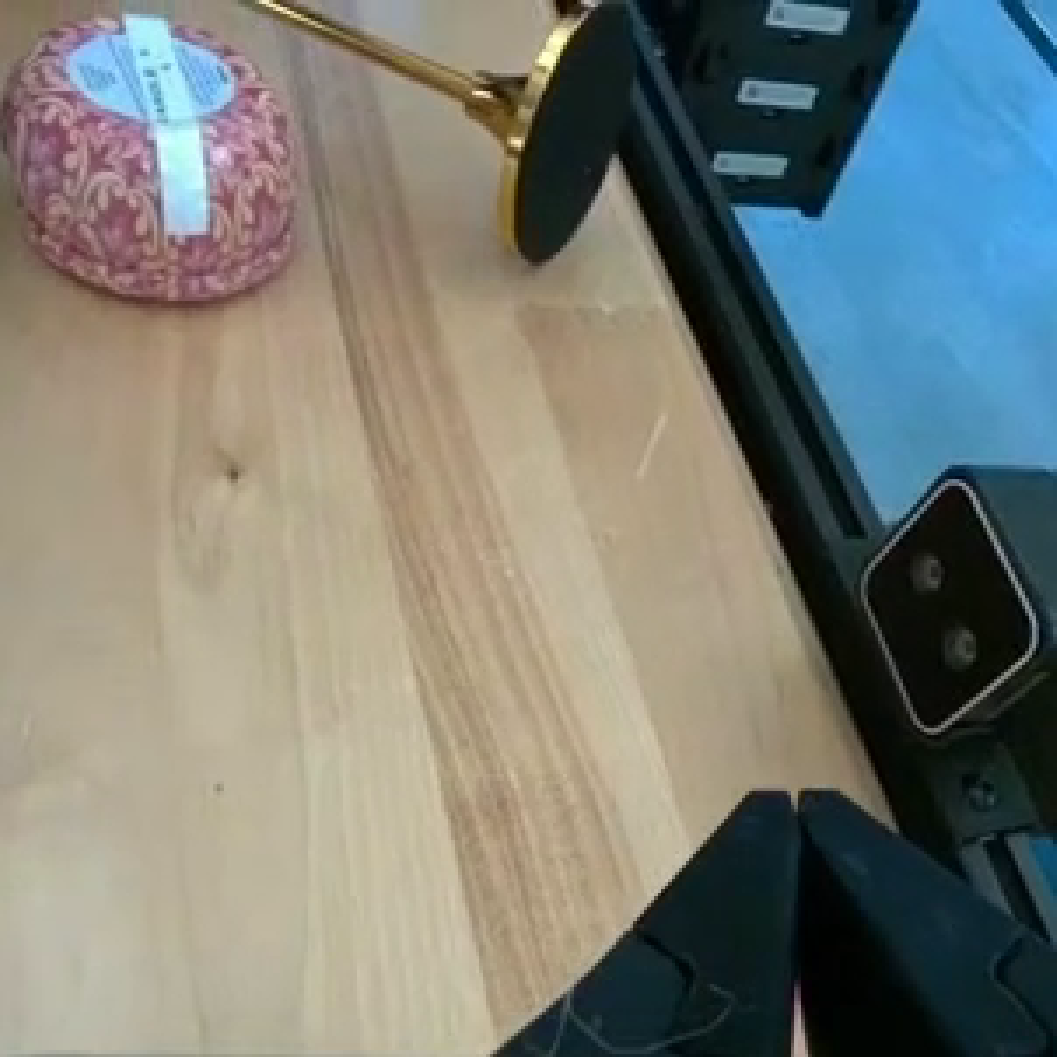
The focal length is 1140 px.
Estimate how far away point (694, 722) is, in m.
0.250
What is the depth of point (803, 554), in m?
0.296
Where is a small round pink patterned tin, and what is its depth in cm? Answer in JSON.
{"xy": [148, 124], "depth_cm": 24.2}
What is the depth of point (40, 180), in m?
0.246
